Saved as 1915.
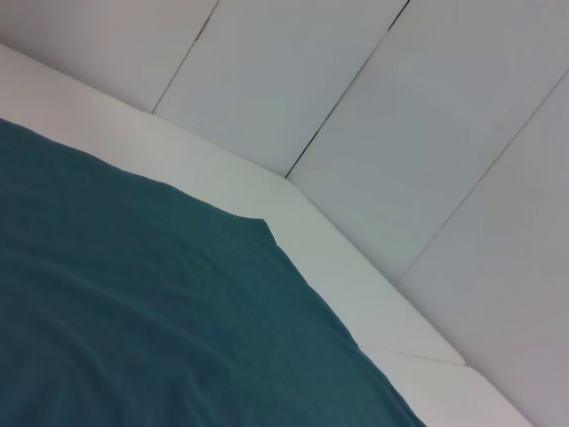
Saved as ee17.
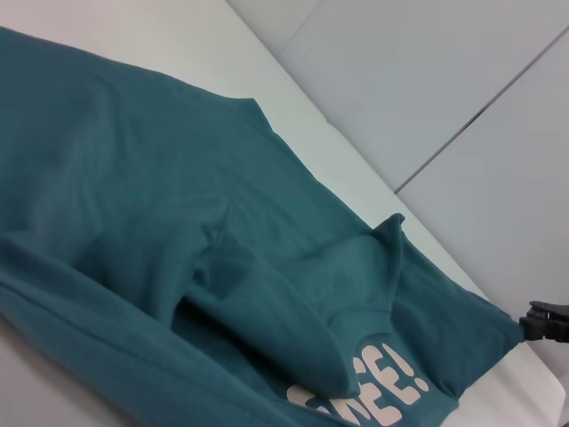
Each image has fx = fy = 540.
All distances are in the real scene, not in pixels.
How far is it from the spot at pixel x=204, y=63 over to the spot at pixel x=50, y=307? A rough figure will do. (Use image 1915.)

~73 cm

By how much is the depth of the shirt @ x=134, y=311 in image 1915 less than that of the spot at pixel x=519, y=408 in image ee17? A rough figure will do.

22 cm

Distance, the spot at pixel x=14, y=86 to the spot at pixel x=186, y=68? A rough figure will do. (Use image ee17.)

~32 cm

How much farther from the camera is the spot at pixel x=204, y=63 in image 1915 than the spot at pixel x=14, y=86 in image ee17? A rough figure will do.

64 cm

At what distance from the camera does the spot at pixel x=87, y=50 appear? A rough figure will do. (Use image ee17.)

~50 cm

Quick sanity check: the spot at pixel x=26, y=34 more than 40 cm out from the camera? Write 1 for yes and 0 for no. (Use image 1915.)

1

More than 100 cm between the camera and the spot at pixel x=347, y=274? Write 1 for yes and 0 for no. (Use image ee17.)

0

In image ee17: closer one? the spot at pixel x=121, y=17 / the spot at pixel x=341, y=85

the spot at pixel x=121, y=17

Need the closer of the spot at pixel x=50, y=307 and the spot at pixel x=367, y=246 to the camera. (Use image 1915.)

the spot at pixel x=50, y=307

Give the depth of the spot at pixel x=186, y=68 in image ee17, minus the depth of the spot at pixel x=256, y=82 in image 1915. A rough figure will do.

-43 cm

